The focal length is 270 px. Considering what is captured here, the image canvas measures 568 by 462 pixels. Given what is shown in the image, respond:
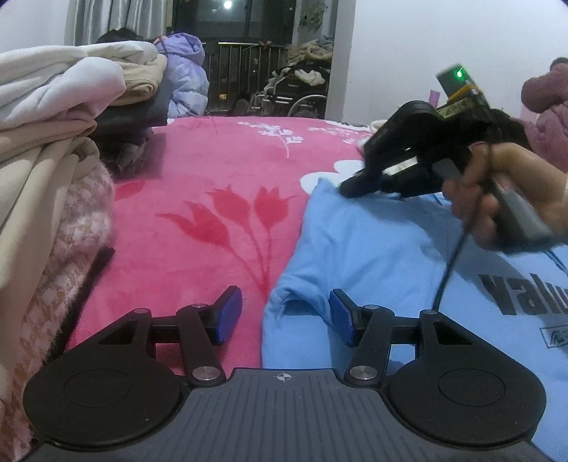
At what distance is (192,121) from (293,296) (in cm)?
53.5

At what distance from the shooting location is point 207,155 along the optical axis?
368 millimetres

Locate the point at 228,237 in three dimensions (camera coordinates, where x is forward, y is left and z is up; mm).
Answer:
(201, 45, -2)

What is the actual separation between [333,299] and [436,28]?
6.896ft

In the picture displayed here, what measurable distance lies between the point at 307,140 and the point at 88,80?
0.423 m

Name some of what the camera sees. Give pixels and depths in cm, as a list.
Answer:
- lilac jacket [184, 82]: 78.8 cm
- pink flowered blanket [212, 171]: 31.5 cm
- blue T-shirt [383, 256]: 17.8 cm

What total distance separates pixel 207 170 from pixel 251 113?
6.319 feet

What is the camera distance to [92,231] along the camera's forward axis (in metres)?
0.132

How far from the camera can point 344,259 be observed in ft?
0.574

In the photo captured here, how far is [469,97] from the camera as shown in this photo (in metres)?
0.154

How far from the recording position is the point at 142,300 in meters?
0.137

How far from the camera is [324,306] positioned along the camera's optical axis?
140 millimetres

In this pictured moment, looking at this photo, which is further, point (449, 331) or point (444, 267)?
point (444, 267)

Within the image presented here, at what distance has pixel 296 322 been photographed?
5.31 inches

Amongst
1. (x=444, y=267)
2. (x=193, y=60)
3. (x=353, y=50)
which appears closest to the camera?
(x=444, y=267)

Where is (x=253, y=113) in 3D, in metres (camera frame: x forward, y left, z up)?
(1.999, 0.276, 0.988)

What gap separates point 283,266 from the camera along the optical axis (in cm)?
17.9

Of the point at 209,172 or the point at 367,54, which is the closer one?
the point at 209,172
